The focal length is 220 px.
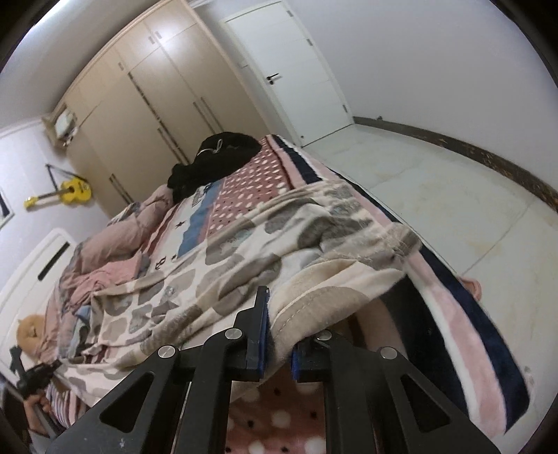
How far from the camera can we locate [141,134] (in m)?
1.67

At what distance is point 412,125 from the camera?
1.38 metres

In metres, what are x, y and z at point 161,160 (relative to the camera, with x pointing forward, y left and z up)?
(1.864, 1.140, 0.777)

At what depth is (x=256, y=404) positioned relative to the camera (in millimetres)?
156

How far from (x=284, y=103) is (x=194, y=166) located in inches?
71.09

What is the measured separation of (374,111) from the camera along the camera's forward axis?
5.980 feet

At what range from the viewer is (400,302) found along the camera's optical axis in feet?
0.52

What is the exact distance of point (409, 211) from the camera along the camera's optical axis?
3.008 feet

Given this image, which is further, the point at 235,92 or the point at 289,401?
the point at 235,92

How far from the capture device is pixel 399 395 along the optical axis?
0.144 ft

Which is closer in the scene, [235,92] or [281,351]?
[281,351]

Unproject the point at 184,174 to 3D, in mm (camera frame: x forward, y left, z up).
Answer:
(1116, 514, 361)

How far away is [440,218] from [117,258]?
157.9 cm

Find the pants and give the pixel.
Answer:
(244, 251)

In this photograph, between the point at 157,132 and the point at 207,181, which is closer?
the point at 207,181

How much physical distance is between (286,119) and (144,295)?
8.166 ft

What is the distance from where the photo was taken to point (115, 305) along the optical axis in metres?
0.48

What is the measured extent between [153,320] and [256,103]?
197.6cm
